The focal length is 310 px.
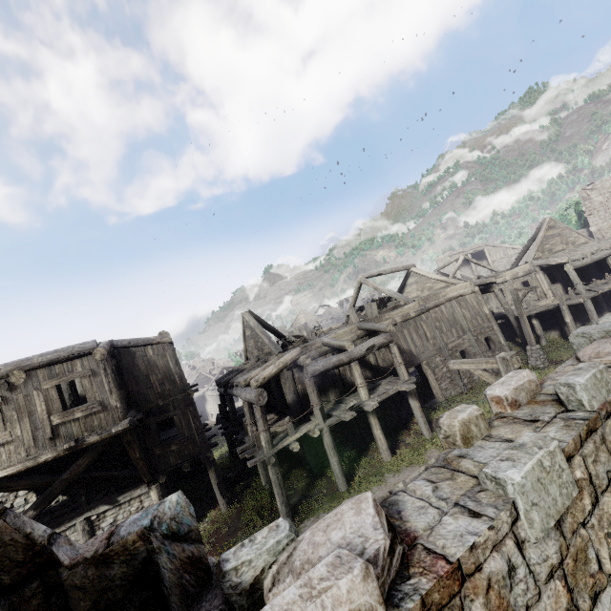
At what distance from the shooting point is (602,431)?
8.39 ft

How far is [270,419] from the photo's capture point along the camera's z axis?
1598 centimetres

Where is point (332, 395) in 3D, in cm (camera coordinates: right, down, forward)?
(135, 447, 1512)

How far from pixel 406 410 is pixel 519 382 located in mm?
14367

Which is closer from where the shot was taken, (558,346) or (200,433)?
(200,433)

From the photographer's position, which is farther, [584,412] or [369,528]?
[584,412]

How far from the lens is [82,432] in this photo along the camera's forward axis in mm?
10055

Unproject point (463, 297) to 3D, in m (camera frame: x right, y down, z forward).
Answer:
(10.30, -0.53, 19.92)

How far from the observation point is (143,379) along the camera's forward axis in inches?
515

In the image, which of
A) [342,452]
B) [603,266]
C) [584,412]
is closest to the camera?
[584,412]

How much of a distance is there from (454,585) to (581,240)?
3407 centimetres

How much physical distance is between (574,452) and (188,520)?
277 centimetres

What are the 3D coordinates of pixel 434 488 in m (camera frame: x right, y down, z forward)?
(0.93, 1.31, 2.19)

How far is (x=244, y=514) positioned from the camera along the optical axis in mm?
12766

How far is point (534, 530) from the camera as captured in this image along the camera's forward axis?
1.88 m

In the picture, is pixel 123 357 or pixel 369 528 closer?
pixel 369 528

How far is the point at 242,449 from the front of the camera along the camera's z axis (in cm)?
1323

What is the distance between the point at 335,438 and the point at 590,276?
978 inches

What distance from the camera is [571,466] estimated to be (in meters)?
2.25

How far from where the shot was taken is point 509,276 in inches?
993

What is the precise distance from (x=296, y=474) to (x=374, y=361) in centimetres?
673

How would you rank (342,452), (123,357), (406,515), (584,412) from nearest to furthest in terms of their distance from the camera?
(406,515) → (584,412) → (123,357) → (342,452)

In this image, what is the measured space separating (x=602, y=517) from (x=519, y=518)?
1.01m
